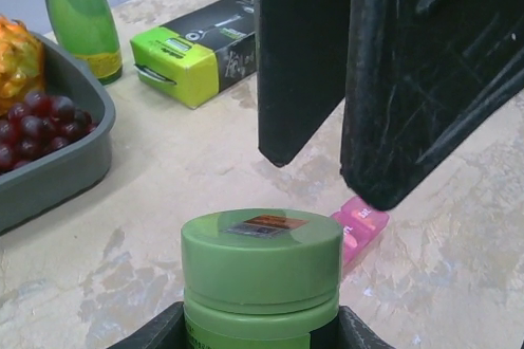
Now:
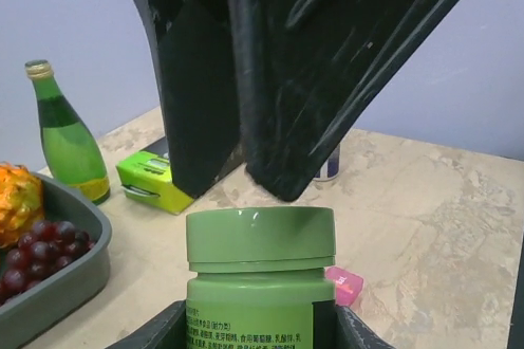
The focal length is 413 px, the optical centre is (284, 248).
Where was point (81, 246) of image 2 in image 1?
[80, 129]
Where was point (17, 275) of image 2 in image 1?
[4, 151]
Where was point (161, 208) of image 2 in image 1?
[176, 99]
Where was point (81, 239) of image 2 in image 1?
[81, 120]
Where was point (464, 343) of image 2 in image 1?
[486, 304]
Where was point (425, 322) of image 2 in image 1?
[447, 274]
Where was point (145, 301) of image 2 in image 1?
[145, 201]
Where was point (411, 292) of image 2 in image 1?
[439, 238]
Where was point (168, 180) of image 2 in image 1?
[187, 66]
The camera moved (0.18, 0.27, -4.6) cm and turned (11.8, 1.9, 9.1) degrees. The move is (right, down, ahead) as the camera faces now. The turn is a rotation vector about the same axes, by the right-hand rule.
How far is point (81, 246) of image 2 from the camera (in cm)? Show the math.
Match in image 1: (80, 129)
Lens distortion: small
With the camera's turn undone = (80, 129) rotated by (-11.8, -1.9, -9.1) degrees = (59, 249)
Parallax in x = 59 - 81 = -22 px
Pixels from centre = 59 - 284 = -225 px
Depth = (focal length * move right - pixels from centre * move ahead) / parallax = (413 * 0.18 - (-225) * (-4.6)) / (-22) = (74.34 - 1035) / (-22) = -960.66 / (-22) = 43.7 cm
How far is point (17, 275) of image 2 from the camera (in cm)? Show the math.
Match in image 1: (4, 151)
Lens distortion: small
With the camera's turn undone = (4, 151) rotated by (-11.8, -1.9, -9.1) degrees = (-17, 283)
Parallax in x = -17 - 17 = -34 px
Pixels from centre = -17 - 284 = -301 px
Depth = (focal length * move right - pixels from centre * move ahead) / parallax = (413 * 0.18 - (-301) * (-4.6)) / (-34) = (74.34 - 1384.6) / (-34) = -1310.26 / (-34) = 38.5 cm
